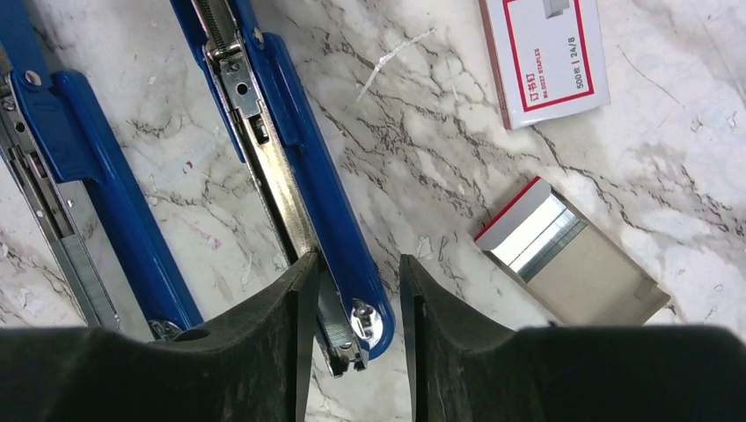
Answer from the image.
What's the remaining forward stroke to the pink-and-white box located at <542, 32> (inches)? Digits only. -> 2.5
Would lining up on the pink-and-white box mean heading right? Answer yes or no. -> yes
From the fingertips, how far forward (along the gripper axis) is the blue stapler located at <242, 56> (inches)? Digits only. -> 2.0
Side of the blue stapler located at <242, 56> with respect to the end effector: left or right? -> left
